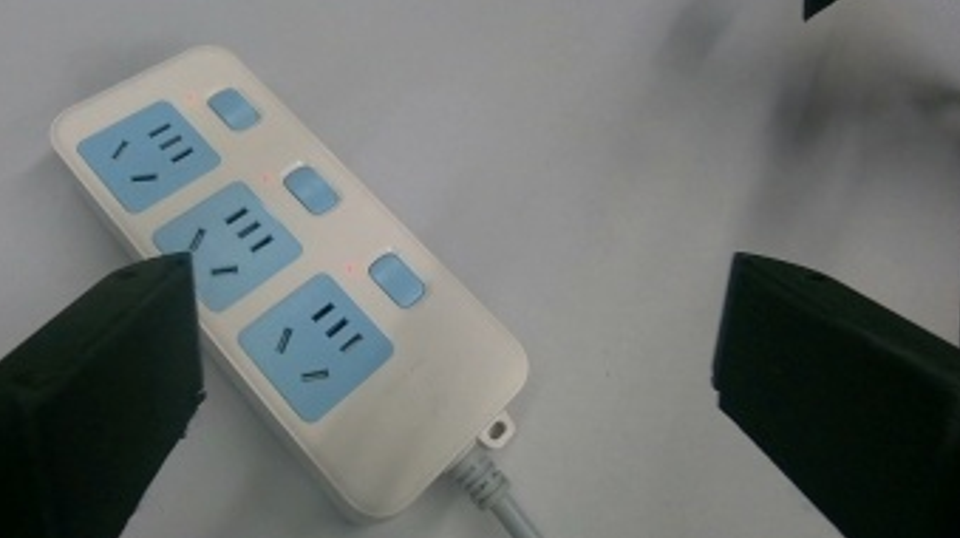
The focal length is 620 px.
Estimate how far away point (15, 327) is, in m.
0.20
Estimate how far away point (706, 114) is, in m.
0.30
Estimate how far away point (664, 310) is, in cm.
24.0
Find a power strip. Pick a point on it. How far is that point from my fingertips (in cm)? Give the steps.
Where the fingertips would meet: at (454, 281), depth ≈ 11.4 cm
Power strip: at (426, 397), depth ≈ 17.8 cm
Forward = object depth - fingertip depth = 17.8 - 11.4 = 6.4 cm
Right of the fingertips ≈ -0.3 cm
Down from the fingertips ≈ 3.8 cm
Total distance = √(forward² + right² + down²) = √(6.4² + (-0.3)² + 3.8²) = 7.4 cm
